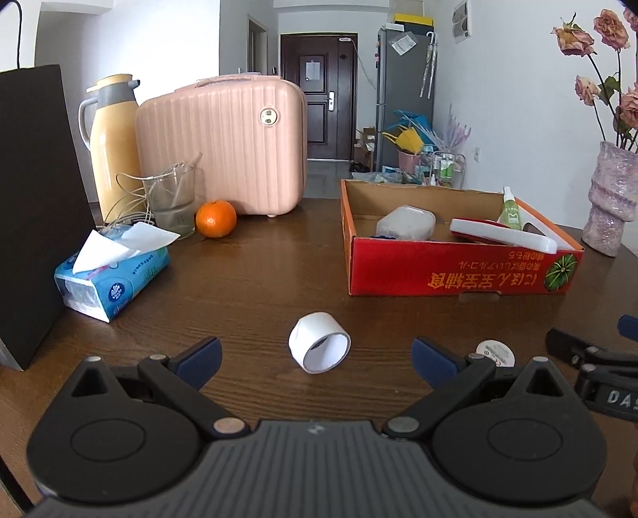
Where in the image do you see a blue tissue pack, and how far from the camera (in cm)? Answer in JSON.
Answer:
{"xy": [110, 275], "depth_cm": 26.7}

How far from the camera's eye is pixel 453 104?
6.379ft

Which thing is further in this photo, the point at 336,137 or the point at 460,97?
the point at 336,137

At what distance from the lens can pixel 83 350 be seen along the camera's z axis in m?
0.23

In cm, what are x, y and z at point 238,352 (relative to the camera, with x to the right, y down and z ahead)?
(-6.9, 7.6, 24.9)

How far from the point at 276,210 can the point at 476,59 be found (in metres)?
1.90

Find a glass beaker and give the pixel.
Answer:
[171,205]

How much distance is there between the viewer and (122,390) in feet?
0.21

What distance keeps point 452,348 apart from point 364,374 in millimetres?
90

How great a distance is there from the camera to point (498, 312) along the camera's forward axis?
0.29 meters

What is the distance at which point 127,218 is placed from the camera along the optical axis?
1.646 feet

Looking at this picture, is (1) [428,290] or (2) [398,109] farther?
(2) [398,109]

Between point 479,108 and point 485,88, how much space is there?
0.16m

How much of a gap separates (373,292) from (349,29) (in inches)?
184.88

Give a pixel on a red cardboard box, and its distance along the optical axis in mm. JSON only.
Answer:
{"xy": [458, 267], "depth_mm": 293}

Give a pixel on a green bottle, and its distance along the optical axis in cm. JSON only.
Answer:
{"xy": [509, 209], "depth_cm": 42.6}

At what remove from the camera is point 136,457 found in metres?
0.04

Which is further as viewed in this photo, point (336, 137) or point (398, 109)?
point (336, 137)

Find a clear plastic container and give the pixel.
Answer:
(406, 222)

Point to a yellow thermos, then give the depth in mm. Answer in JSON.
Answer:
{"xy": [111, 139], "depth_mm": 435}

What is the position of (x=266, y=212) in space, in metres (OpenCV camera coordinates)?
(-0.086, -0.089, 0.493)

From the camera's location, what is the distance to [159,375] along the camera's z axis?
0.256ft

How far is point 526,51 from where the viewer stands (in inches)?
33.13
